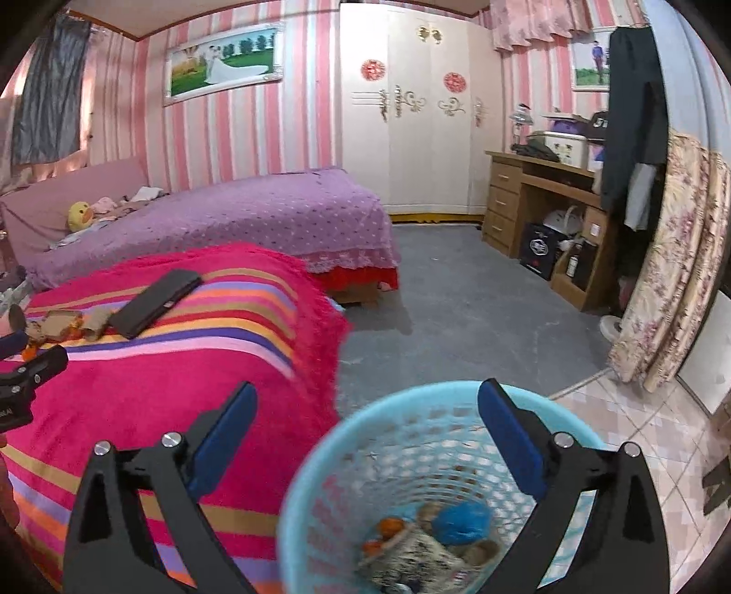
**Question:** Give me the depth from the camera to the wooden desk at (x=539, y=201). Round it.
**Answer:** Somewhere near 1.6 meters.

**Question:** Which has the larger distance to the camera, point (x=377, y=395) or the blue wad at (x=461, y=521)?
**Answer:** I'd go with point (x=377, y=395).

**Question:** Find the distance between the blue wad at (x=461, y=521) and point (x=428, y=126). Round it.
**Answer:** About 2.6 meters, straight-line.

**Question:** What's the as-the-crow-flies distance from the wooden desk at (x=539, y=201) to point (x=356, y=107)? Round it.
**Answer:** My estimate is 1.6 meters.

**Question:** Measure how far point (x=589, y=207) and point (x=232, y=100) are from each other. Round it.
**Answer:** Close to 3.1 meters.

